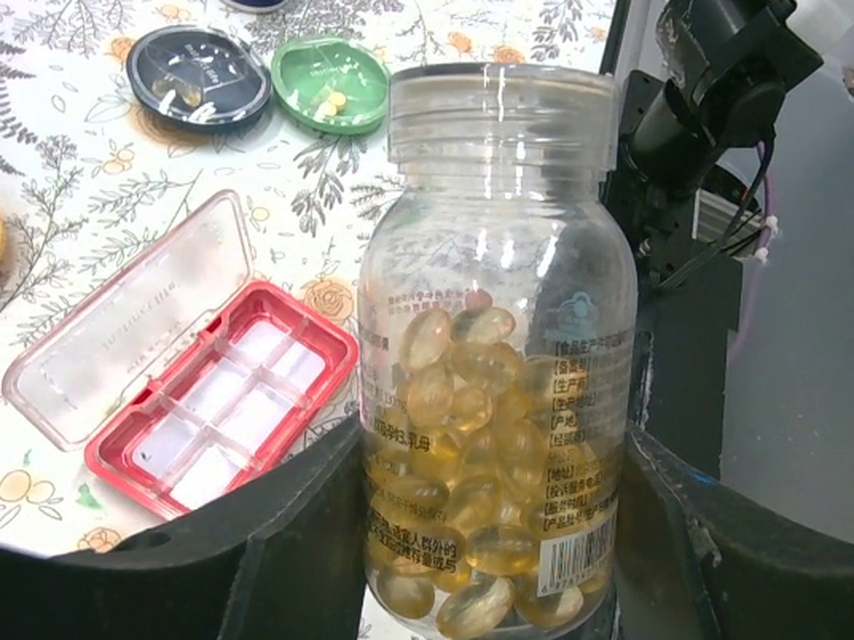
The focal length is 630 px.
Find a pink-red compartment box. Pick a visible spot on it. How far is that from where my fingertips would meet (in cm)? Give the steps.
Where the fingertips would meet: pixel (491, 425), depth: about 14.9 cm
Pink-red compartment box: pixel (118, 382), depth: about 27.2 cm
Forward = object depth - fingertip depth = 27.2 - 14.9 = 12.3 cm
Right of the fingertips: about -16.5 cm
Down from the fingertips: about -0.3 cm
Distance = sqrt(forward^2 + right^2 + down^2) = sqrt(12.3^2 + (-16.5)^2 + (-0.3)^2) = 20.6 cm
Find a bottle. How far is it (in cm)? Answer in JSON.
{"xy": [497, 287], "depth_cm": 9.6}
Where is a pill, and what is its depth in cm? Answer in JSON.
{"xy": [475, 610], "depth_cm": 10.4}
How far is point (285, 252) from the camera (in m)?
0.338
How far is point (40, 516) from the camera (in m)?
0.249
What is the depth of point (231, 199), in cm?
26.1
